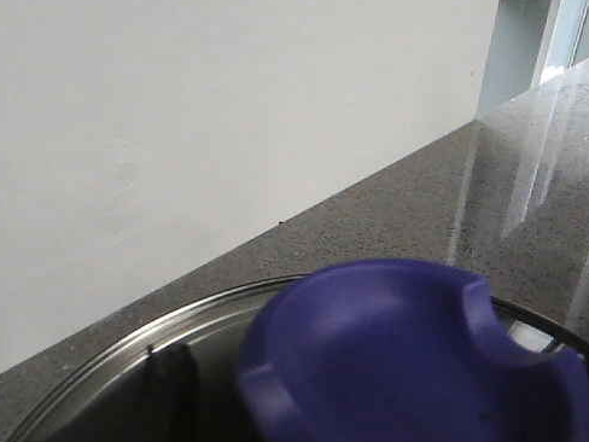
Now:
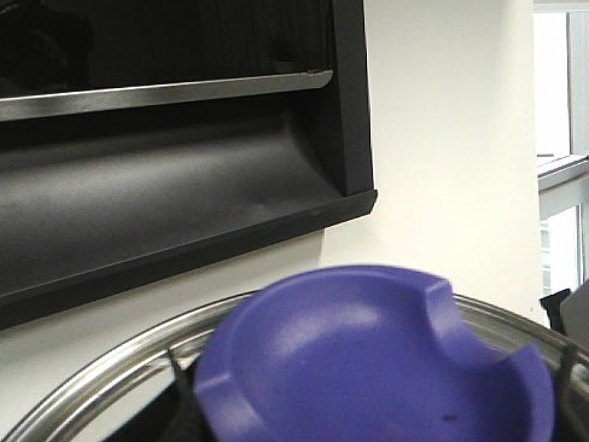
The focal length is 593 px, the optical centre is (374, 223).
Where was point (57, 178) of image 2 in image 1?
out of view
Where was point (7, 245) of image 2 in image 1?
out of view
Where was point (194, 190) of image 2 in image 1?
out of view
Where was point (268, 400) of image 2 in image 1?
moved
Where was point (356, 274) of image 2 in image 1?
moved
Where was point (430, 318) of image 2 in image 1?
moved
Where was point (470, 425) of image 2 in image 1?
moved
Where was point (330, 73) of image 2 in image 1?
out of view
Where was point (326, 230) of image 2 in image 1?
out of view
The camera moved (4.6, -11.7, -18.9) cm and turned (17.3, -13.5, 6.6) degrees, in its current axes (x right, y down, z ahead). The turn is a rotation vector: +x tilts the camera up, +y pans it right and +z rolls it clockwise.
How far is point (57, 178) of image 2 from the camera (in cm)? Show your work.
In image 1: out of view, so can't triangulate
Depth by eye ≈ 37.8 cm
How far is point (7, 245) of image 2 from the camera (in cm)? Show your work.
In image 1: out of view, so can't triangulate
Depth by eye ≈ 34.9 cm
